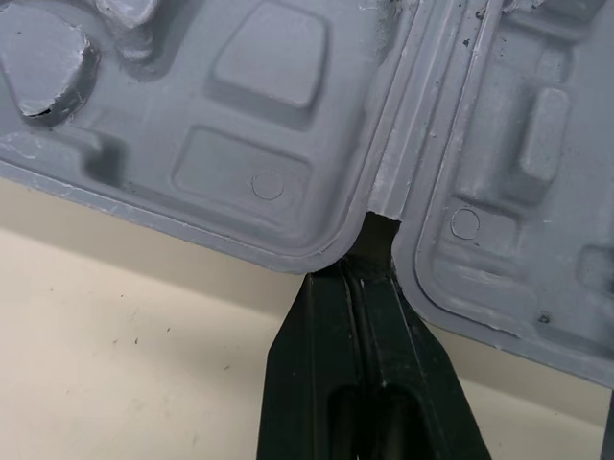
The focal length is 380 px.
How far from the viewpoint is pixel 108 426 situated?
94mm

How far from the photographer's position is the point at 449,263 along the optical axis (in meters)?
0.09

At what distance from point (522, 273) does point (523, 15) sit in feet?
0.23

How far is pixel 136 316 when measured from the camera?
0.10m

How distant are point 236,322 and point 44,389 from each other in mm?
52

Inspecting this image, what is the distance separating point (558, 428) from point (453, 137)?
8.2 cm

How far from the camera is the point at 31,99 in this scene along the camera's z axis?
0.09 metres

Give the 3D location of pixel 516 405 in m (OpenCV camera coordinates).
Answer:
(0.056, 0.047, 0.099)

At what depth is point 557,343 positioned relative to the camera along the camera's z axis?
8.6cm

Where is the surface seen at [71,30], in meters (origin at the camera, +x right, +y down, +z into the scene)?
(-0.059, -0.050, 0.092)

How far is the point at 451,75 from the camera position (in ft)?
0.29

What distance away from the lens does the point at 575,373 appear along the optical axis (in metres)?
0.08

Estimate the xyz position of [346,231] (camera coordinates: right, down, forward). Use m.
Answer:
(0.008, 0.000, 0.082)

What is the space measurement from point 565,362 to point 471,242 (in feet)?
0.11

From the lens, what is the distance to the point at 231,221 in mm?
90

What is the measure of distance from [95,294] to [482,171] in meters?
0.10

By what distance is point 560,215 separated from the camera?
9.4cm

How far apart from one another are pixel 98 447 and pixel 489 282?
0.343 ft
